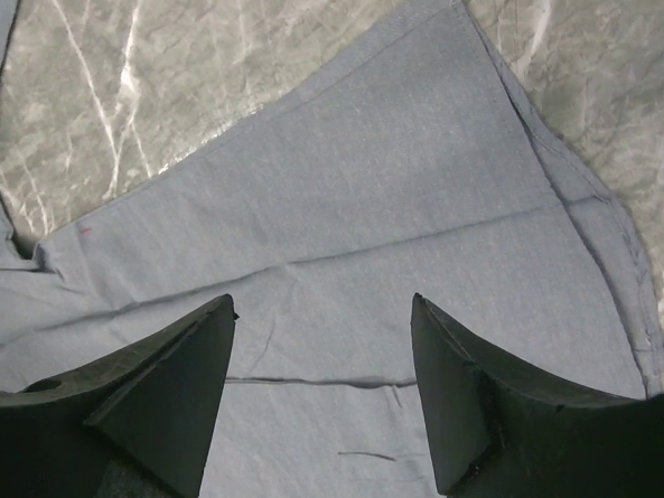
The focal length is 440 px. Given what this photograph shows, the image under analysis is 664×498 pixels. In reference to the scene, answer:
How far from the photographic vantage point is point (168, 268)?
1.001 ft

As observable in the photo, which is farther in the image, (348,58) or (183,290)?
(183,290)

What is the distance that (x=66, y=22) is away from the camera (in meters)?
0.26

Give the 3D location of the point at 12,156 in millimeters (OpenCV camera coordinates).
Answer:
(-220, -64, 303)

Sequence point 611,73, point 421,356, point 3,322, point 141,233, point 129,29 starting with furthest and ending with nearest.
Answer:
point 3,322 → point 141,233 → point 129,29 → point 611,73 → point 421,356

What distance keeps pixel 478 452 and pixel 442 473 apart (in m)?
0.03

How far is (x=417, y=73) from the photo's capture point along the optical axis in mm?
217

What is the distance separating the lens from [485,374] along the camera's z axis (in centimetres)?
8.1

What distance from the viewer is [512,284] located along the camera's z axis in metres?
0.24

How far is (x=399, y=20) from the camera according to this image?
0.21 metres

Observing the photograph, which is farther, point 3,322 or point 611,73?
point 3,322

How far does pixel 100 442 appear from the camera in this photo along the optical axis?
6.7cm

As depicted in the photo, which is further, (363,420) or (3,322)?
(3,322)

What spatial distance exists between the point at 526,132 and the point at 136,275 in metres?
0.27

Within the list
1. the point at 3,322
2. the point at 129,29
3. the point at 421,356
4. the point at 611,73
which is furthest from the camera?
the point at 3,322

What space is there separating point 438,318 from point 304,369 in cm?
20.8

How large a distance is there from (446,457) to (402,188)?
16.4cm

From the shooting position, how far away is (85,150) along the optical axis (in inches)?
11.23

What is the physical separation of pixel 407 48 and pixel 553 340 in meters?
0.18

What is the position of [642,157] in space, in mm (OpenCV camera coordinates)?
(148, -44, 206)

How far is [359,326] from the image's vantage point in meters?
0.28

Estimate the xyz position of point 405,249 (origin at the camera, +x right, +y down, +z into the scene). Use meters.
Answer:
(0.043, 0.000, 0.254)

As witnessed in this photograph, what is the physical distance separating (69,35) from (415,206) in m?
0.23
